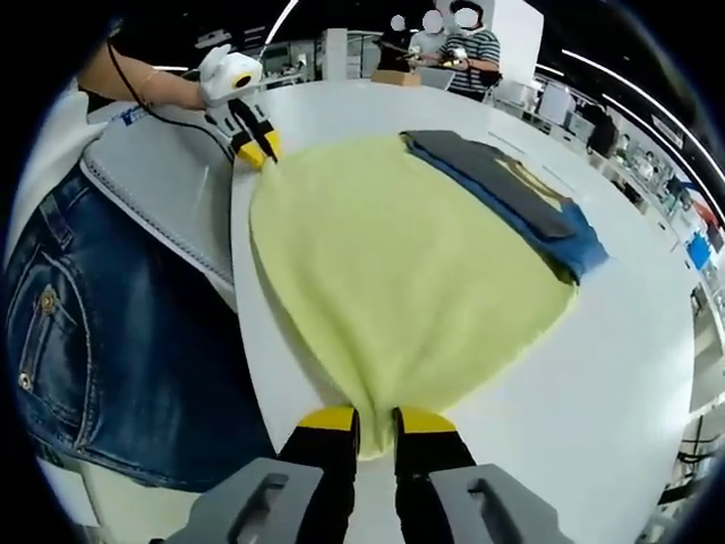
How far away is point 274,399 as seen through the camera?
114mm

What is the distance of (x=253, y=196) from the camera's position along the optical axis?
22.3 centimetres

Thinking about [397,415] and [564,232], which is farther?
[564,232]

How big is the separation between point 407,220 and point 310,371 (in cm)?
14.5

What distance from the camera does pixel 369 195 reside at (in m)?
0.22

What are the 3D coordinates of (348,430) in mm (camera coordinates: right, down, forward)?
(-9, 53, 82)

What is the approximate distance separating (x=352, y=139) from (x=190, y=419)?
39.6 cm

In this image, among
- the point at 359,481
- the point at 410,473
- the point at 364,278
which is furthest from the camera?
the point at 364,278

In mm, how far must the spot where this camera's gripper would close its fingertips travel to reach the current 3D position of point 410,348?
26

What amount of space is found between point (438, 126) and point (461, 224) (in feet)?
1.18

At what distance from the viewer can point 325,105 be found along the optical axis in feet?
1.65

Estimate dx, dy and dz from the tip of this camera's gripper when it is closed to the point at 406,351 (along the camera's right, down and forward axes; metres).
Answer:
(0.008, -0.022, 0.005)

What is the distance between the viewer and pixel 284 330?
13.8 centimetres

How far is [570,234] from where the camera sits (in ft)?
0.68

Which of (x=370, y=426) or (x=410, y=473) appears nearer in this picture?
(x=410, y=473)

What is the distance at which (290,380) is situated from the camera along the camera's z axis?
12.1 centimetres

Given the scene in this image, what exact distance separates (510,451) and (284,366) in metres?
0.14

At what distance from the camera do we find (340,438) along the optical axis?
76 mm

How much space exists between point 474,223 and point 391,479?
0.21 meters

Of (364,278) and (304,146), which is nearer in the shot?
(364,278)

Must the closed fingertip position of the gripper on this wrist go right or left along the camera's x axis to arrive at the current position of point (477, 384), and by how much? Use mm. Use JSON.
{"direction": "right", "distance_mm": 48}

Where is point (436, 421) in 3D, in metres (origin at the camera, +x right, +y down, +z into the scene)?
(0.027, 0.054, 0.088)

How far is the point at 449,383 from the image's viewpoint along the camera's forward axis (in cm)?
12.1

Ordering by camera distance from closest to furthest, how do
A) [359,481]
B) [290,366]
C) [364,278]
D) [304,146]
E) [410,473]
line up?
[410,473] → [359,481] → [290,366] → [364,278] → [304,146]

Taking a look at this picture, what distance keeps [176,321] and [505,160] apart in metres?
0.48

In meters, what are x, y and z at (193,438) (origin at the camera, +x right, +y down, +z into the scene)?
(-0.126, 0.102, 0.109)

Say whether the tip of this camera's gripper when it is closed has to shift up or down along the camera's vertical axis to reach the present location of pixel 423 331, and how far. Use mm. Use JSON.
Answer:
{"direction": "up", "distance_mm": 32}
